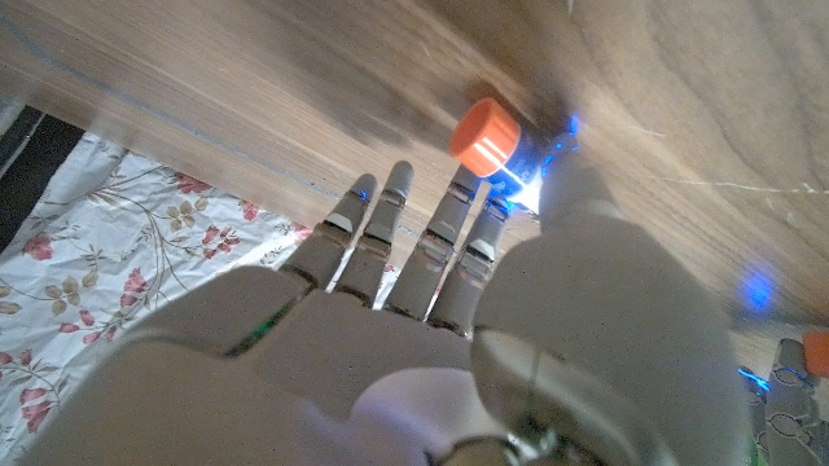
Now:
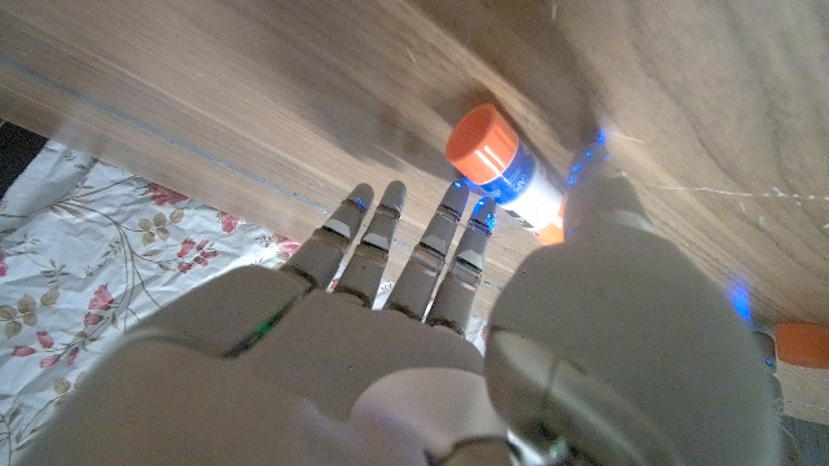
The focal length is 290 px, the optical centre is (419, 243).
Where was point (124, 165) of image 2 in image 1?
[153, 155]
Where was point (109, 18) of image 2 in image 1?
[138, 17]
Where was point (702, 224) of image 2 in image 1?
[725, 220]
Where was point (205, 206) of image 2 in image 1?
[227, 195]
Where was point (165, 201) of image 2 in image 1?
[190, 190]
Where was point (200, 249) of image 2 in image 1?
[223, 236]
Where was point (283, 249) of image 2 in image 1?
[301, 237]
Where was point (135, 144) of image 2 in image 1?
[162, 135]
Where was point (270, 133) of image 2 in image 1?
[288, 126]
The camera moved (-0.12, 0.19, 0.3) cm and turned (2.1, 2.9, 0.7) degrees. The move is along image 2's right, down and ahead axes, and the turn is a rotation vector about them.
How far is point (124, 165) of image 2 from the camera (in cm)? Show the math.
Match in image 1: (153, 155)
Lens distortion: small
Without the rotation = (153, 155) rotated by (-2.1, -2.9, -0.7) degrees = (127, 166)
Shift in x = 127 − 124 = 3 px, too small to triangulate
Depth by eye ≈ 40.6 cm
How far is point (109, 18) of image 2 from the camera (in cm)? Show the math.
Match in image 1: (138, 17)
Lens distortion: small, but non-square pixels can throw off triangulation
Depth by eye ≈ 14.9 cm
